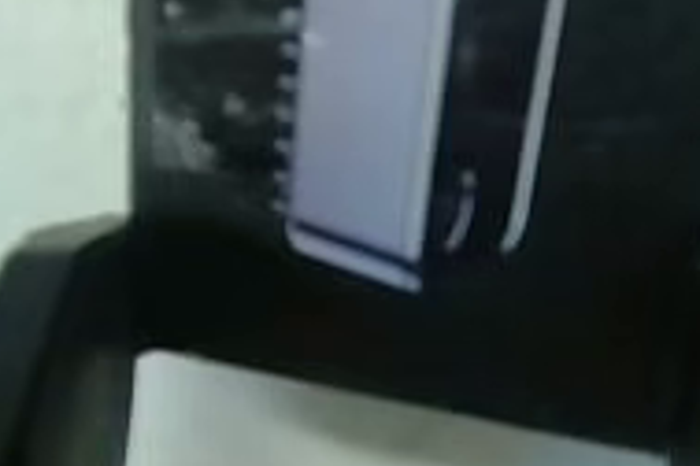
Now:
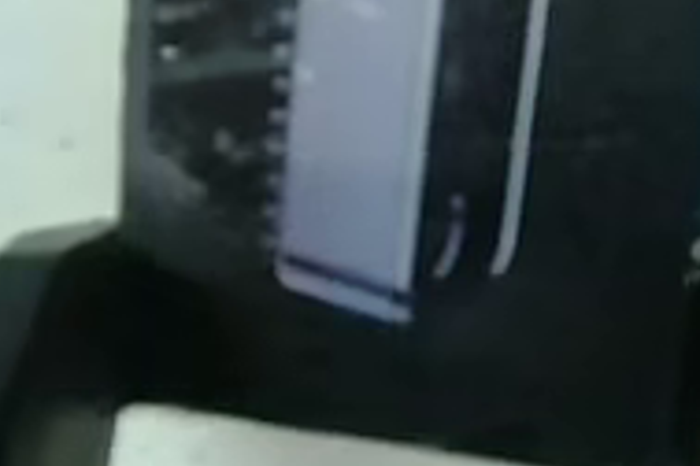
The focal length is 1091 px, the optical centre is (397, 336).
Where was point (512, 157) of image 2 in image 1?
moved
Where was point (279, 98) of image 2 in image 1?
moved
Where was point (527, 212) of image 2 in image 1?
moved
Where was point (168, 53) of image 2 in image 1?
moved
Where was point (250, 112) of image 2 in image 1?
moved
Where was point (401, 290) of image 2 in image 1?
moved
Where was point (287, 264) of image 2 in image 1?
moved
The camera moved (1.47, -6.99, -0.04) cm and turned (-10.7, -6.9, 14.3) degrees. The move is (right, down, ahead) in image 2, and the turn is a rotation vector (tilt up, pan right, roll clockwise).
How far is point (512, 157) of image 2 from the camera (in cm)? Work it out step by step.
Match in image 1: it moved, so can't triangulate
Estimated depth ≈ 9.8 cm
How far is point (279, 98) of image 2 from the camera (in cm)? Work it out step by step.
Match in image 1: it moved, so can't triangulate
Estimated depth ≈ 10.0 cm
